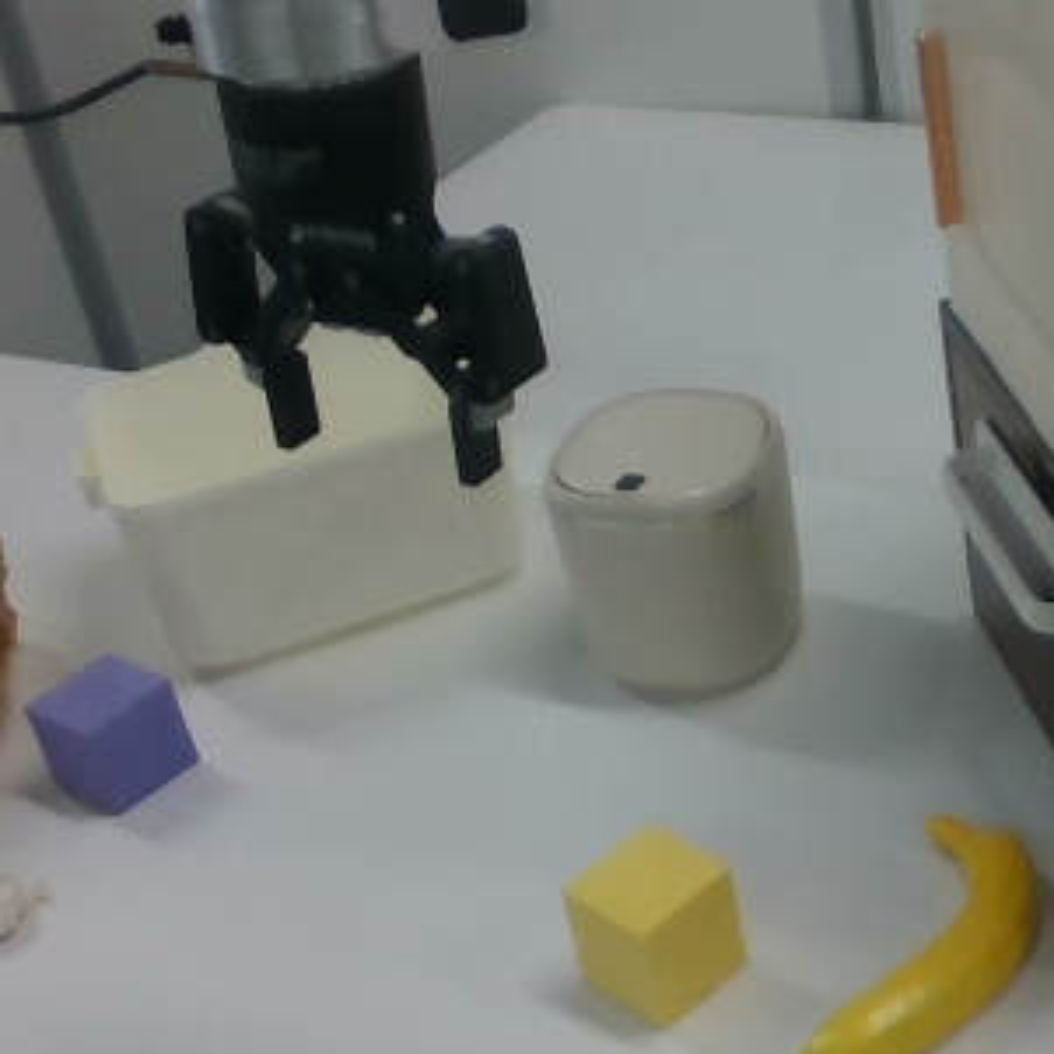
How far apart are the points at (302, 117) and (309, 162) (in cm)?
1.7
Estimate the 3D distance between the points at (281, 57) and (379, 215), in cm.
7.3
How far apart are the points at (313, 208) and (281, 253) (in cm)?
5.6
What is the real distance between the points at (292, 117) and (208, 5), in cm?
4.7
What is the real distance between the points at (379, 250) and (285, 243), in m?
0.046
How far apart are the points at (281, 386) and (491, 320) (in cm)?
12.4
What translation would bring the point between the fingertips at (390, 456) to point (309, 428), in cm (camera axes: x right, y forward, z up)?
-3.7, 1.9, 1.3
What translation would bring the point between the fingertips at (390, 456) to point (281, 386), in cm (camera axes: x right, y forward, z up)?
-4.4, -0.1, 2.8
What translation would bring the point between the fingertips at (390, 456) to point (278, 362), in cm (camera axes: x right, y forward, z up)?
-4.5, -0.4, 3.8
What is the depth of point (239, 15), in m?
0.736
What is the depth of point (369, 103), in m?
0.765
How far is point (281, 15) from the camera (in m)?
0.734
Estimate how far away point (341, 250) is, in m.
0.811
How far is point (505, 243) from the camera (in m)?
0.797
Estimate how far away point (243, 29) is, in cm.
73.8
